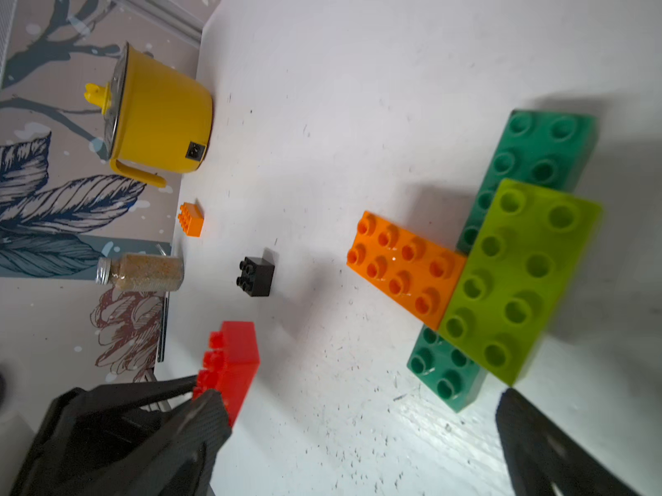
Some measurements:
Input: Suppose a cable pulls the black square brick at x=255, y=277 and the dark green brick at x=539, y=147 toward the lens at the same speed. Does the dark green brick at x=539, y=147 arrive first?
[a] yes [b] no
Output: a
Input: An arrow drawn on the photo from the lime brick at x=520, y=275 to the orange brick at x=406, y=267 points which way horizontally, right or left?
[a] right [b] left
Output: b
Input: Moving sideways at a steady speed, the dark green brick at x=539, y=147 would exit the picture slowest by heading which way, left or right?
[a] right [b] left
Output: b
Input: Moving the center of a region of interest from the orange brick at x=406, y=267 over to the dark green brick at x=539, y=147, is the horizontal move to the left or right?
[a] right [b] left
Output: a
Input: If the lime brick at x=520, y=275 slides left in the image, does the sideways gap between it and the black square brick at x=255, y=277 get smaller?
[a] no [b] yes
Output: b
Input: Comparing closeness to the camera, which of these claims is a mistake: the orange brick at x=406, y=267 is nearer or the black square brick at x=255, y=277 is nearer?
[a] the black square brick is nearer [b] the orange brick is nearer
Output: a
